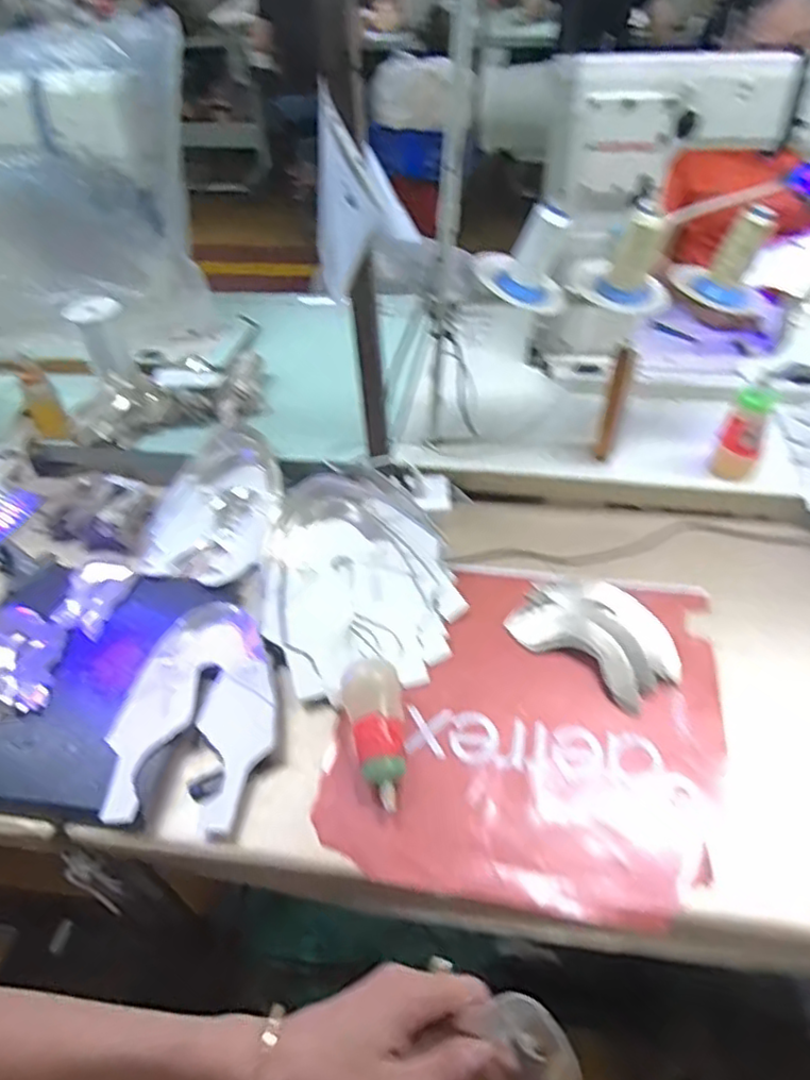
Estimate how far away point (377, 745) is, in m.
0.70
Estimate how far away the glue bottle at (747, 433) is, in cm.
93.9
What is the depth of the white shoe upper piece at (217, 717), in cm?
77.1
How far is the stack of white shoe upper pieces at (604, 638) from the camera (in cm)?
83.1
